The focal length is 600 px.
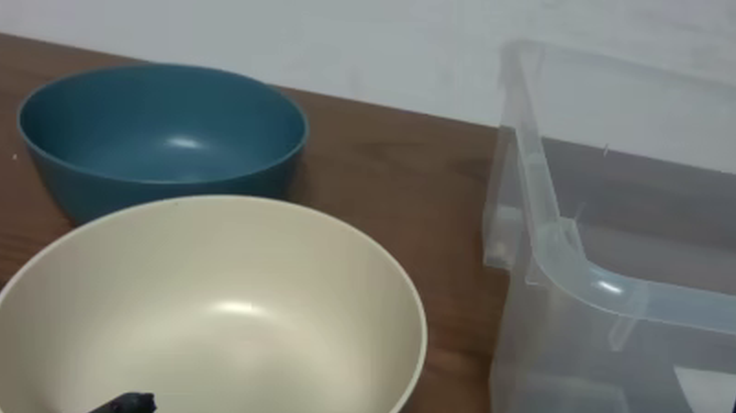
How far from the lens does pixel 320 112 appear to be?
0.59 metres

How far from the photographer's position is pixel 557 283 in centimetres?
19.1

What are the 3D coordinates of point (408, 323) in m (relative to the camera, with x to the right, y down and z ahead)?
(0.018, 0.051, 0.261)

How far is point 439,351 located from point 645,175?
0.739ft

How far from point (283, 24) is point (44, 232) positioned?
0.33m

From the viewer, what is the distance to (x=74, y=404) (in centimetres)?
26.4

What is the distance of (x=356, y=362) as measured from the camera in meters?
0.29

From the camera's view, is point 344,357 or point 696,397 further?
point 344,357

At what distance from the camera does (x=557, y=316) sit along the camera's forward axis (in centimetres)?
20.5

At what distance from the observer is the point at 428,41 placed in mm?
601

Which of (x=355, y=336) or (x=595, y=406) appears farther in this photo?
(x=355, y=336)

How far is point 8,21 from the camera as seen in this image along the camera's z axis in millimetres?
649

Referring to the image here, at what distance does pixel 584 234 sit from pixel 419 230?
135 millimetres

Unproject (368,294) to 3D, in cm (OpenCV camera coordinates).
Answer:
(0.1, 4.3, 29.2)

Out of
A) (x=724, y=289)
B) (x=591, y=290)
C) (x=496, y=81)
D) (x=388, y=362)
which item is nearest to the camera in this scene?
(x=591, y=290)

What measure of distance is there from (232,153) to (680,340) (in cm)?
34.2

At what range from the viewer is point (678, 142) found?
41.8 cm

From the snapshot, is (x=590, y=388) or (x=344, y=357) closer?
(x=590, y=388)

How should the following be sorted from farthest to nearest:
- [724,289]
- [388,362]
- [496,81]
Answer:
1. [496,81]
2. [724,289]
3. [388,362]

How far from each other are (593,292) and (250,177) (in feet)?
0.68

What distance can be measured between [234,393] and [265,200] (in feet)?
0.31

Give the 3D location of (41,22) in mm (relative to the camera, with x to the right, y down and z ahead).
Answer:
(-332, -188, 646)

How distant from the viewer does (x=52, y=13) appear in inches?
25.20
